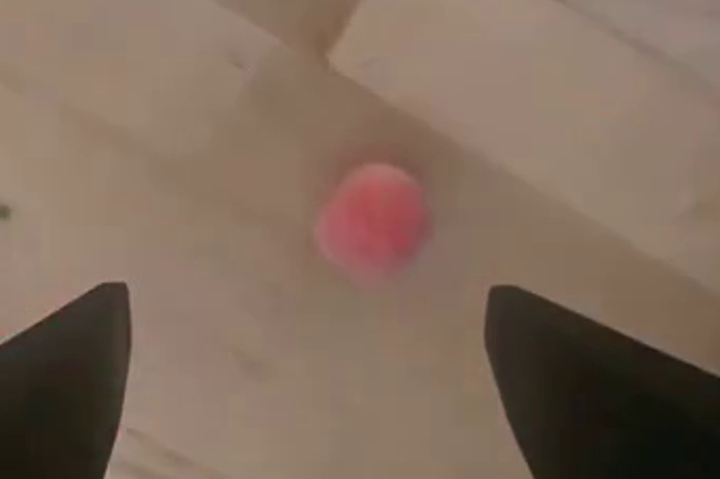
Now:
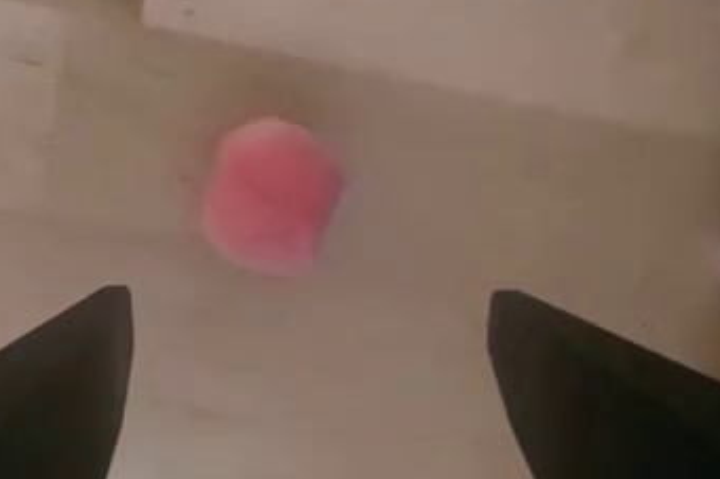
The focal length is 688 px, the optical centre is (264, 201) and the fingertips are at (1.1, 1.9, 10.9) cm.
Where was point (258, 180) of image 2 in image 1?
[368, 207]
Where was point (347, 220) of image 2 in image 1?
[423, 261]
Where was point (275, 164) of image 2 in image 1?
[385, 200]
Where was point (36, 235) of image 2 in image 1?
[185, 187]
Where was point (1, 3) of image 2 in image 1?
[230, 15]
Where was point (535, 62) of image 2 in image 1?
[614, 193]
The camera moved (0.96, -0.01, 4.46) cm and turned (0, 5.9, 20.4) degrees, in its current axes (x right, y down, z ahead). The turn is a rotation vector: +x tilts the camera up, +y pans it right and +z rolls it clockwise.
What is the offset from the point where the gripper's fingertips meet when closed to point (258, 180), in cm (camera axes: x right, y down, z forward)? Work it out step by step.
Same point in image 1: (368, 207)
Lens distortion: small
With the camera's turn undone = (368, 207) rotated by (0, -5.9, -20.4) degrees = (293, 183)
Disparity in x = 293 − 258 = 35 px
Pixels from centre = 293 − 264 = 29 px
Depth = (focal length × move right − pixels from centre × move ahead) / disparity = (688 × 0.96 − 29 × 4.46) / 35 = (660.48 − 129.34) / 35 = 531.14 / 35 = 15.2 cm
Right of the camera = (x − centre x) × depth / focal length = (258 − 264) × 15.2 / 688 = -0.1 cm
Down from the camera = (y − centre y) × depth / focal length = (180 − 201) × 15.2 / 688 = -0.5 cm
Offset = (right, down, depth) − fingertips = (-0.1, -0.5, 15.2) − (1.1, 1.9, 10.9) = (-1.2, -2.4, 4.3) cm
Between the fingers? no
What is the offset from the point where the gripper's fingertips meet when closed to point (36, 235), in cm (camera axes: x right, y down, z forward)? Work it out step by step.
Same point in image 1: (185, 187)
Lens distortion: small
With the camera's turn undone = (185, 187) rotated by (0, -5.9, -20.4) degrees = (114, 228)
Disparity in x = 114 − 36 = 78 px
Pixels from centre = 114 − 264 = -150 px
Depth = (focal length × move right − pixels from centre × move ahead) / disparity = (688 × 0.96 − (-150) × 4.46) / 78 = (660.48 − (-669)) / 78 = 1329.48 / 78 = 17.0 cm
Right of the camera = (x − centre x) × depth / focal length = (36 − 264) × 17.0 / 688 = -5.6 cm
Down from the camera = (y − centre y) × depth / focal length = (235 − 201) × 17.0 / 688 = 0.8 cm
Offset = (right, down, depth) − fingertips = (-5.6, 0.8, 17.0) − (1.1, 1.9, 10.9) = (-6.7, -1.1, 6.1) cm
Between the fingers? no
